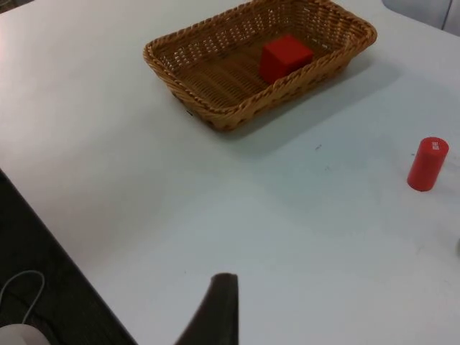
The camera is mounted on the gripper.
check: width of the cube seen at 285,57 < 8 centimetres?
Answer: yes
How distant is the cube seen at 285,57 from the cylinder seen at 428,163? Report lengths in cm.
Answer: 22.6 centimetres
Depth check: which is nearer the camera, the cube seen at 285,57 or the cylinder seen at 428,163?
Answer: the cylinder
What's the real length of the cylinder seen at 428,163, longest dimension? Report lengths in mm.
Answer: 65 millimetres
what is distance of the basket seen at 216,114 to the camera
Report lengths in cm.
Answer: 52.2 centimetres
